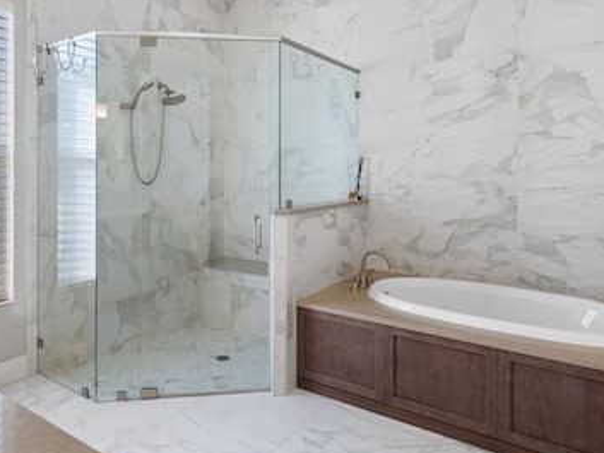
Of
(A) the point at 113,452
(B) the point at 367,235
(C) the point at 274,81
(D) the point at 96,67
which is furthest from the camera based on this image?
(B) the point at 367,235

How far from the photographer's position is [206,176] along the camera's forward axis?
314 centimetres

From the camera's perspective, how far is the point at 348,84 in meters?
3.49

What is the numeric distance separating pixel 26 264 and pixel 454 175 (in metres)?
2.75

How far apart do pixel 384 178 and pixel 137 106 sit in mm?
1800

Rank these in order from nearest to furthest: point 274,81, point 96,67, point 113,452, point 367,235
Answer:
point 113,452 < point 96,67 < point 274,81 < point 367,235

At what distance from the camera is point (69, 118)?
263cm

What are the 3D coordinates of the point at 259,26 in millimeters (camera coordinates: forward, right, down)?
(3953, -378, -1728)

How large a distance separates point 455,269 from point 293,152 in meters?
1.33

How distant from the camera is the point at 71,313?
2775 millimetres

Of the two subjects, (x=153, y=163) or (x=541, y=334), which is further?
(x=153, y=163)

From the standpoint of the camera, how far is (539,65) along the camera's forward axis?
2999mm

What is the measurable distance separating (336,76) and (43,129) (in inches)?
78.6

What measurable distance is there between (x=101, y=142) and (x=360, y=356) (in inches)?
73.5

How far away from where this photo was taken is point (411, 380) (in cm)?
252

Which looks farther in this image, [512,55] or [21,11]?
[512,55]

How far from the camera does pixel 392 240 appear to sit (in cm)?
354

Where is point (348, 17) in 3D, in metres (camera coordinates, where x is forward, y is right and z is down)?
(3.54, 0.33, -1.58)

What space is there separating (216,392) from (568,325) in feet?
6.48

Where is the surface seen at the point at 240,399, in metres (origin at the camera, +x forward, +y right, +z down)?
(2.68, -0.36, 0.94)

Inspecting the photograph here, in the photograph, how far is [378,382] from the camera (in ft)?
8.53

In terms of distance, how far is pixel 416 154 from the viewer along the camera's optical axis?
3401 millimetres

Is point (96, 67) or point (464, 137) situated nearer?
point (96, 67)
